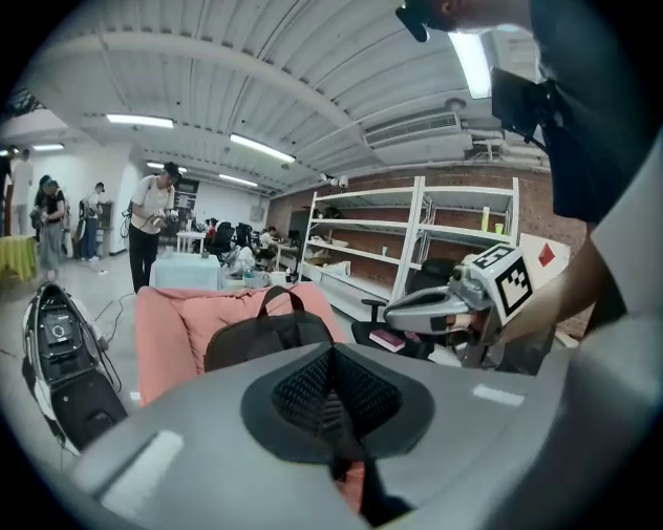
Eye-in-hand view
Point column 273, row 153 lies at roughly 2.486 m from the camera.
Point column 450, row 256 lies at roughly 1.826 m from the camera.
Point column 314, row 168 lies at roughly 3.807 m from the camera.
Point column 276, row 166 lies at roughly 3.850 m from the camera.
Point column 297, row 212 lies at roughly 4.012 m from the camera.
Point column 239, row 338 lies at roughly 0.226 m from the camera.
